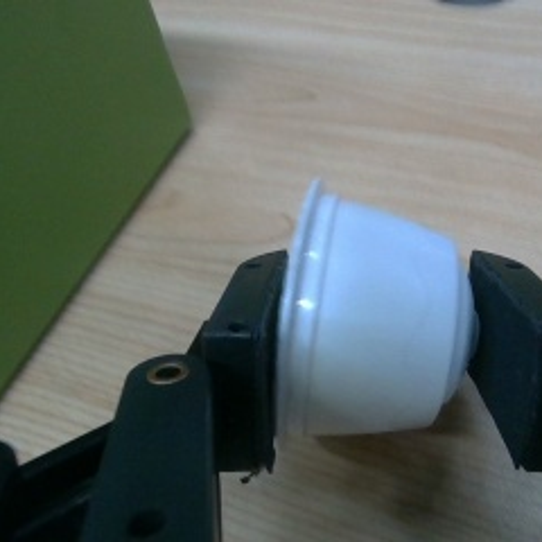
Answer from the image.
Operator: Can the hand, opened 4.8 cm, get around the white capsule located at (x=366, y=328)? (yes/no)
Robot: Yes.
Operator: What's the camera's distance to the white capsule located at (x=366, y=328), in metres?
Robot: About 0.08 m.
